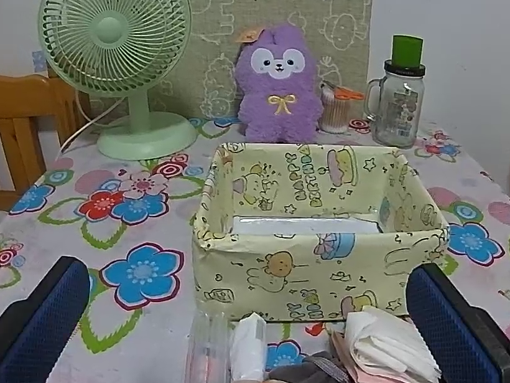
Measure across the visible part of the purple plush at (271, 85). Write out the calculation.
Physical size: about 12.7 cm
Edge pixels: (240, 88), (315, 81)
Apparent size = sqrt((315 - 240)^2 + (88 - 81)^2) = 75 px
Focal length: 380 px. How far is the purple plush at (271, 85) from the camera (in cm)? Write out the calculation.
Distance = focal length * physical size / apparent size = 380 * 12.7 / 75 = 64.3 cm
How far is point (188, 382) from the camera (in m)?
0.223
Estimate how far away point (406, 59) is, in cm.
57.2
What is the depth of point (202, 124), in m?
0.720
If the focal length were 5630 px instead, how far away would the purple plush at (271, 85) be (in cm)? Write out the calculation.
Distance = focal length * physical size / apparent size = 5630 * 12.7 / 75 = 953.3 cm
